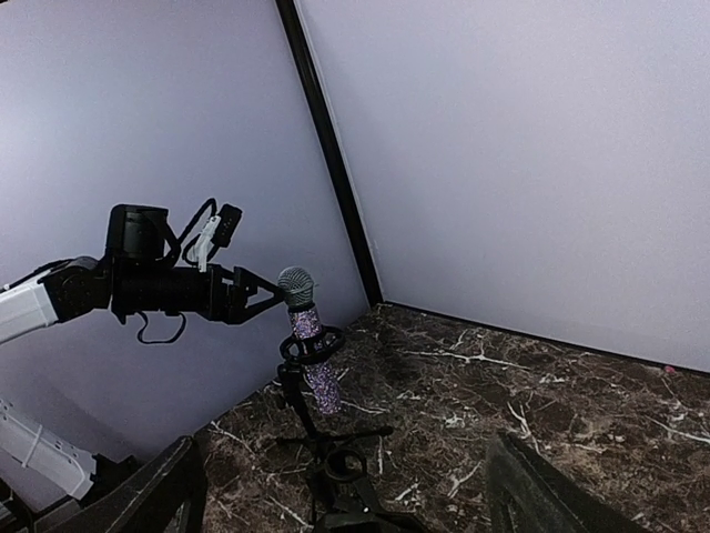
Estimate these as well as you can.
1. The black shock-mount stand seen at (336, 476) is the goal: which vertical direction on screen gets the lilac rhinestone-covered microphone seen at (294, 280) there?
down
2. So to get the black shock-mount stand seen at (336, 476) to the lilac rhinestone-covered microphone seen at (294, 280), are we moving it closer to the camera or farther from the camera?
farther
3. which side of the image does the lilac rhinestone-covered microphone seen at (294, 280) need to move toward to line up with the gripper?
right
